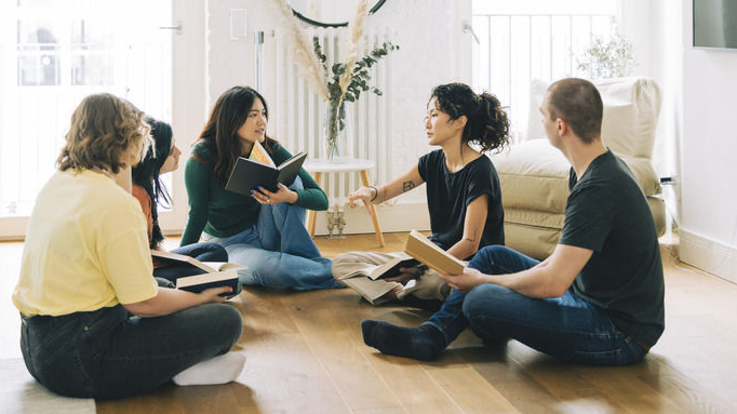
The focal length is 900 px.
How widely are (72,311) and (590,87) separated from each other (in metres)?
1.61

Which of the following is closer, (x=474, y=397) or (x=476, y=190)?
(x=474, y=397)

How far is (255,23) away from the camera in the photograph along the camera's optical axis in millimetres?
5027

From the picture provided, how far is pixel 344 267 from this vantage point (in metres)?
3.69

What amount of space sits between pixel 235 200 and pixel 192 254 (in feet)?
1.21

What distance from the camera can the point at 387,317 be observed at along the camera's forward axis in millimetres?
3419

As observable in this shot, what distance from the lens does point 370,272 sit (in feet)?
11.2

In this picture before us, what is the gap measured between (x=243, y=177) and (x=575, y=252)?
4.55ft

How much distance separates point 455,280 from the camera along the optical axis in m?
2.85

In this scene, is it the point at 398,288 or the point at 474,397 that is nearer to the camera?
the point at 474,397

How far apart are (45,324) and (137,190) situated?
93cm

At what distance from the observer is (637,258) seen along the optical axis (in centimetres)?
268

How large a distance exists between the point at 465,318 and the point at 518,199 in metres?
1.62

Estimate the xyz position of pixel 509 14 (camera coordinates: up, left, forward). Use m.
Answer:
(1.17, -0.86, 5.50)

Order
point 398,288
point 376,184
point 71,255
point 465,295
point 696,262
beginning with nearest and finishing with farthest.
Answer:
point 71,255 → point 465,295 → point 398,288 → point 696,262 → point 376,184

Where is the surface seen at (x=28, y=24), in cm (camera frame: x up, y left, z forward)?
(101, 187, 495)

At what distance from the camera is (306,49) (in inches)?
191

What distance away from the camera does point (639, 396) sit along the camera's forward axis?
101 inches

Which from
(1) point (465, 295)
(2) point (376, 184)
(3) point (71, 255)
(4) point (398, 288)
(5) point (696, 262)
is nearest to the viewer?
(3) point (71, 255)

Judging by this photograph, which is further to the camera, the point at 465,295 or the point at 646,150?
the point at 646,150

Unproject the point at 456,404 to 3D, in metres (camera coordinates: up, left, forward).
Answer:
(-0.55, -0.25, 2.49)

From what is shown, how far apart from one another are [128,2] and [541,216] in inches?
102

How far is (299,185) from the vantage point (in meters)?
3.89
